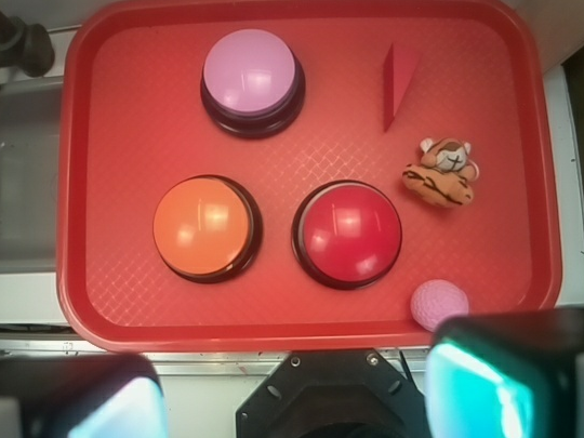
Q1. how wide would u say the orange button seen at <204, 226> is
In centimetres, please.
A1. 8.1

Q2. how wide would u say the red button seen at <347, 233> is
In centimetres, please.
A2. 8.3

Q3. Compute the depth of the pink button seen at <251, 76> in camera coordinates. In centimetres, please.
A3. 27.4

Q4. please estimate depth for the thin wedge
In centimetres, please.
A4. 27.4

